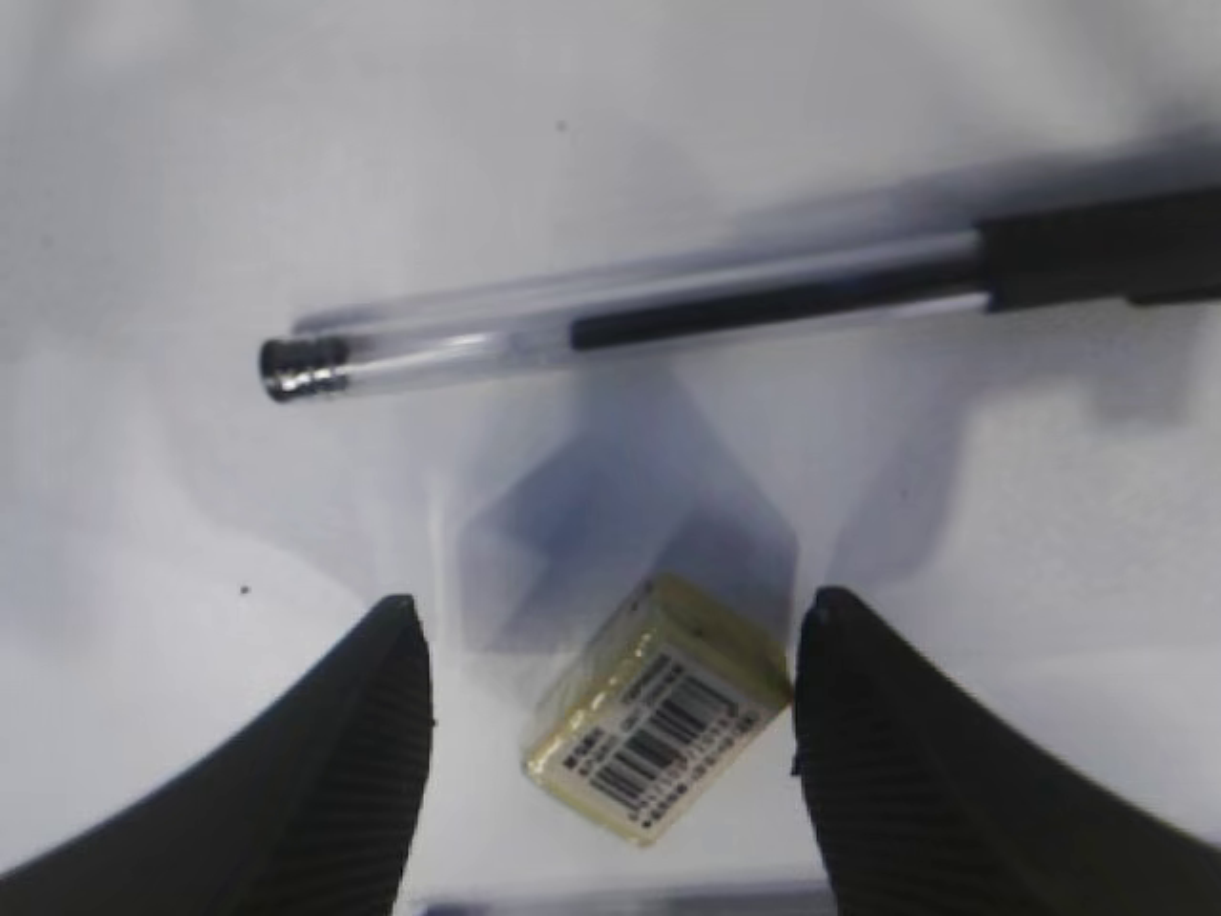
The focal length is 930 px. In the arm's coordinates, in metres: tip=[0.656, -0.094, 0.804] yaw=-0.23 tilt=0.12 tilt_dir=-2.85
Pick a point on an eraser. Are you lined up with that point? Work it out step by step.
Eraser: at (655, 708)
Where the gripper would land: (605, 616)
Error right in the image ≈ 0.007 m
Error up in the image ≈ -0.009 m
Image right, in the arm's axes = (cos(yaw), sin(yaw)) = (cos(-0.23), sin(-0.23)) = (0.974, -0.228)
Image up, in the arm's axes = (-sin(yaw), cos(yaw)) = (0.228, 0.974)
Move = error right × image right + error up × image up = 0.007 × (0.974, -0.228) + (-0.009) × (0.228, 0.974) = (0.005, -0.010) m
Target = tip + move = (0.656, -0.094) + (0.005, -0.010) = (0.661, -0.104) m
Length of the move = √(0.005² + (-0.010)²) = 0.011 m
Lined up (within 0.02 m)? 0.011 < 0.02, so yes
